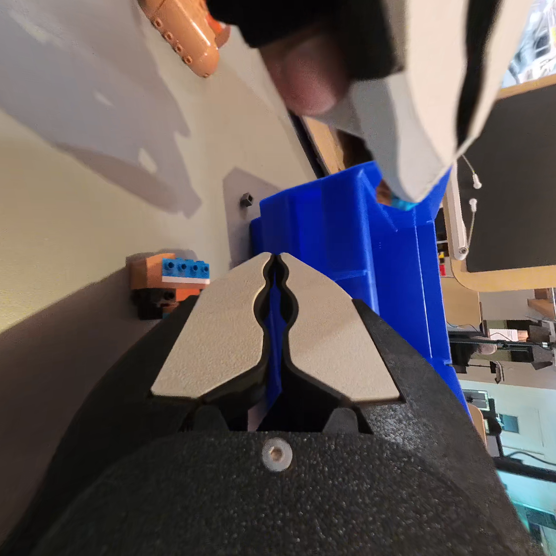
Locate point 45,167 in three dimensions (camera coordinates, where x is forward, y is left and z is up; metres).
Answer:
(0.113, 0.103, 0.049)

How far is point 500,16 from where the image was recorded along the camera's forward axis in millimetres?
68

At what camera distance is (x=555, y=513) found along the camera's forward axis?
490.7cm

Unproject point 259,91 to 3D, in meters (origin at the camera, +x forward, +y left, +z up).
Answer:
(0.262, 0.020, 0.191)

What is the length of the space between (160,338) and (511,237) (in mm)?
565

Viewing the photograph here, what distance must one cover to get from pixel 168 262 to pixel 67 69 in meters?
0.10

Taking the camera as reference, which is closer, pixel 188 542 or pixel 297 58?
pixel 188 542

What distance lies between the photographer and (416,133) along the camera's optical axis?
7.1 cm

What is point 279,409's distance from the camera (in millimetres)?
171

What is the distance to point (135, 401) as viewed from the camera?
0.205 feet

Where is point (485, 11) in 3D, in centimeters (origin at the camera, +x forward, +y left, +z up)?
(6.9, -5.6, 7.2)

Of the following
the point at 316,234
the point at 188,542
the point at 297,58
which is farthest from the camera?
the point at 316,234

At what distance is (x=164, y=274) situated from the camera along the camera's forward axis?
13.7 centimetres

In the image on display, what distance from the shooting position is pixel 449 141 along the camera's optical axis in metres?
0.08

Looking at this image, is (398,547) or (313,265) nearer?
(398,547)

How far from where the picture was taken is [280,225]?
19.0 cm

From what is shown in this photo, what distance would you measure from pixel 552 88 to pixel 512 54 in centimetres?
54.7

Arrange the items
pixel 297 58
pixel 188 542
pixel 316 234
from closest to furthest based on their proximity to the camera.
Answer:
pixel 188 542, pixel 297 58, pixel 316 234

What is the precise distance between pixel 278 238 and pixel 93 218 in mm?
112

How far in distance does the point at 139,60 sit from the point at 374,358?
208 millimetres

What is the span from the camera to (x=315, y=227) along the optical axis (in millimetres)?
179

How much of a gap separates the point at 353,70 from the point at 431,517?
3.61 inches
